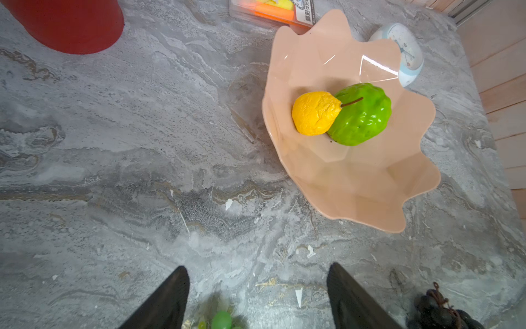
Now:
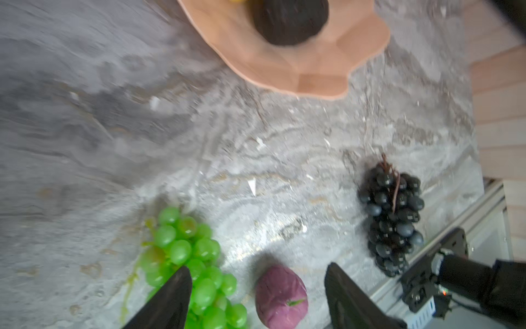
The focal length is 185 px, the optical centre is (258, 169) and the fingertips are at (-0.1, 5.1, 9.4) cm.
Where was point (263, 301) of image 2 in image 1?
out of view
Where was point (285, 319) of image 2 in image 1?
out of view
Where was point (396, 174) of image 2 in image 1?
[453, 313]
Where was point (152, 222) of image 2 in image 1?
[201, 322]
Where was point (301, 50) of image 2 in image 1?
[354, 169]
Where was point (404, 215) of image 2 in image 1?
out of view
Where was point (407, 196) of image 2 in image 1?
out of view
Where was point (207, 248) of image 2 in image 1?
out of view
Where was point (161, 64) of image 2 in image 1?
[240, 173]
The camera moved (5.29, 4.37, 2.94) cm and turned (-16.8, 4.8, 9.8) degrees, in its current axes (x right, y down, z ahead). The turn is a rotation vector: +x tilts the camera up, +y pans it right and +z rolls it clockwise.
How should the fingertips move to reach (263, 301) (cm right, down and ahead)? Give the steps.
Match in image 1: out of view, so can't triangulate
Depth ≈ 19.4 cm
Right of the camera ≈ 0.6 cm
Down from the camera ≈ 13.0 cm
From the fingertips = (right, down, depth) - fingertips = (0.6, 13.0, 19.4) - (-0.1, 5.1, 9.4) = (0.7, 7.9, 10.0) cm
Would the fingertips close on that exact spot? no
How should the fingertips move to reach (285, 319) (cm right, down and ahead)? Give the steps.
Match in image 1: out of view, so can't triangulate
Depth ≈ 18.4 cm
Right of the camera ≈ 2.8 cm
Down from the camera ≈ 14.0 cm
From the fingertips = (right, down, depth) - fingertips = (2.8, 14.0, 18.4) - (-0.1, 5.1, 9.4) = (2.9, 8.9, 9.0) cm
Would the fingertips close on that exact spot? no
